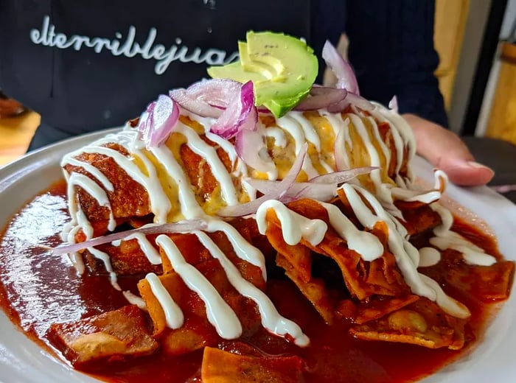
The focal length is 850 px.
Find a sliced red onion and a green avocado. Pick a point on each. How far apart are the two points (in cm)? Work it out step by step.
Sliced red onion: at (128, 233), depth ≈ 39.5 cm
Green avocado: at (273, 69), depth ≈ 42.2 cm
Offset across the image ≈ 10.5 cm
Depth offset = 42.2 − 39.5 = 2.7 cm
Distance = √(offset across the image² + depth offset²) = √(10.5² + 2.7²) = 10.8 cm
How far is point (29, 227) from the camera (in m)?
0.44
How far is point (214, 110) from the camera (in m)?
0.41
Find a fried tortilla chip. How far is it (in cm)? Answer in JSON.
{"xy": [197, 309], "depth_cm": 36.8}
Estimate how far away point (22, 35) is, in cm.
54.5
